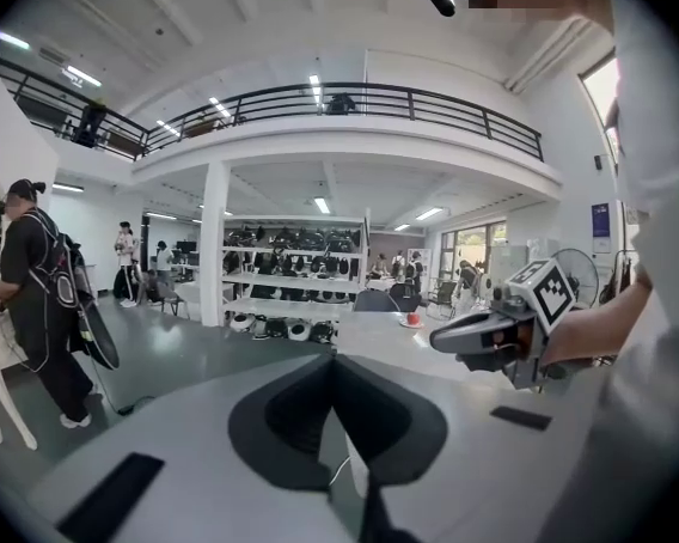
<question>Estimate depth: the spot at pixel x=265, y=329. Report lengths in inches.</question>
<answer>89.8 in</answer>
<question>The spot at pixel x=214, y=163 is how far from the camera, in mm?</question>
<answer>1960 mm</answer>
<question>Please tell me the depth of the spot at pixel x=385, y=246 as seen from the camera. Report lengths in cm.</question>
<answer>551.4 cm</answer>
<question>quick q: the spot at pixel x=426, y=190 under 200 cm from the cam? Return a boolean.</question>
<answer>false</answer>
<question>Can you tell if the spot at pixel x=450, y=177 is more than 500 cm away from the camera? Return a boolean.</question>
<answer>false</answer>
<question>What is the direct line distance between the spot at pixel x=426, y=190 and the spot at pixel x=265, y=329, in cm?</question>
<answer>380.9 cm</answer>
